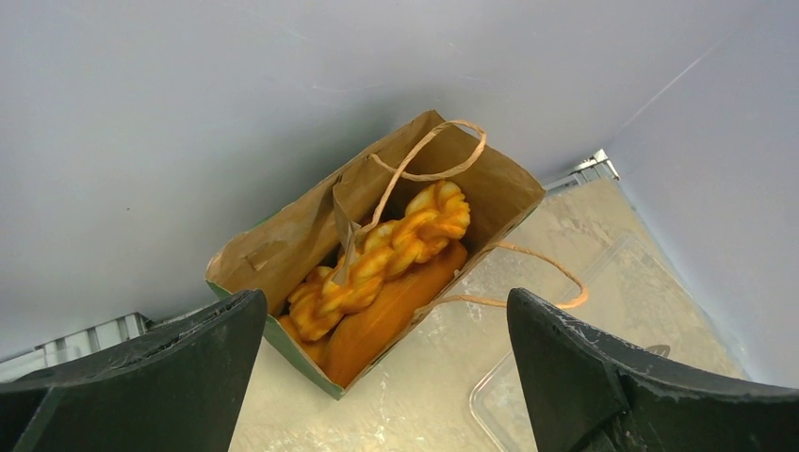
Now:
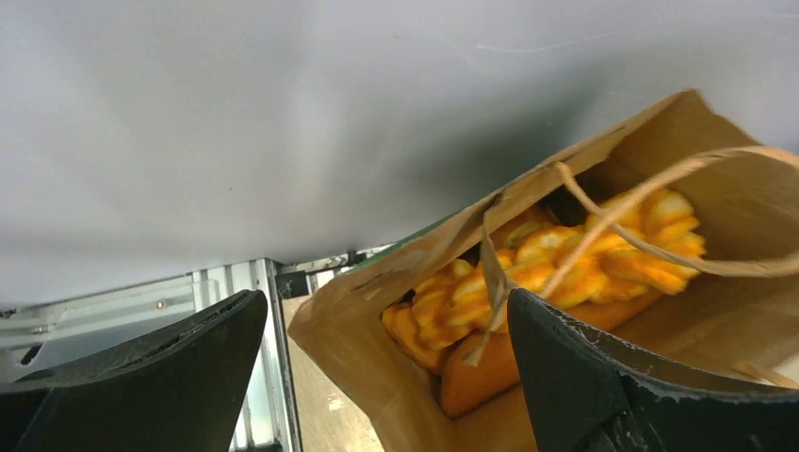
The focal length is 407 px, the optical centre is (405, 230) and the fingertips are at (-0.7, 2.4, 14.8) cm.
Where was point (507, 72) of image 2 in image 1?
[333, 105]
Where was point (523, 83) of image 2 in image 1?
[344, 114]
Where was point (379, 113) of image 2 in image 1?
[255, 133]
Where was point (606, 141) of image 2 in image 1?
[398, 143]
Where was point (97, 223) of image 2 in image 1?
out of view
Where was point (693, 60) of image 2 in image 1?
[437, 103]
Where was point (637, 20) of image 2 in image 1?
[398, 75]
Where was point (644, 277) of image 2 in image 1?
[441, 231]
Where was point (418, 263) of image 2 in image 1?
[292, 237]
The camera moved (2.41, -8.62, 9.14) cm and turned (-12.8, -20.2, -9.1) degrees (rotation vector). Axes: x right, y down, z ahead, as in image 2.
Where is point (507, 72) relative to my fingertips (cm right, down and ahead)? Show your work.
Match in image 1: (333, 105)
Lens distortion: small
Without the rotation = (333, 105) rotated by (12.8, 20.2, 9.1) degrees = (509, -5)
Shift in y = -5 − 72 = -77 px
Pixels from centre = -5 − 230 = -235 px
Depth = (focal length × move down − pixels from centre × move ahead) ÷ shift = (407 × (-8.62) − (-235) × 9.14) ÷ (-77) = (-3508.34 − (-2147.9)) ÷ (-77) = -1360.44 ÷ (-77) = 17.7 cm
Right of the camera = (x − centre x) × depth ÷ focal length = (507 − 405) × 17.7 ÷ 407 = 4.4 cm
Down from the camera = (y − centre y) × depth ÷ focal length = (72 − 230) × 17.7 ÷ 407 = -6.9 cm
From the fingertips = (right, down, depth) − fingertips = (4.4, -6.9, 17.7) − (-0.7, 2.4, 14.8) = (5.1, -9.3, 2.9) cm
If I closed now, would that point be between the fingertips? no
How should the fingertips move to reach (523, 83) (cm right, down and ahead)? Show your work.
Match in image 1: (344, 114)
Lens distortion: small
Without the rotation = (344, 114) rotated by (12.8, 20.2, 9.1) degrees = (520, 6)
Shift in y = 6 − 83 = -77 px
Pixels from centre = 6 − 230 = -224 px
Depth = (focal length × move down − pixels from centre × move ahead) ÷ shift = (407 × (-8.62) − (-224) × 9.14) ÷ (-77) = (-3508.34 − (-2047.36)) ÷ (-77) = -1460.98 ÷ (-77) = 19.0 cm
Right of the camera = (x − centre x) × depth ÷ focal length = (523 − 405) × 19.0 ÷ 407 = 5.5 cm
Down from the camera = (y − centre y) × depth ÷ focal length = (83 − 230) × 19.0 ÷ 407 = -6.9 cm
From the fingertips = (right, down, depth) − fingertips = (5.5, -6.9, 19.0) − (-0.7, 2.4, 14.8) = (6.2, -9.3, 4.2) cm
If I closed now, would that point be between the fingertips? no
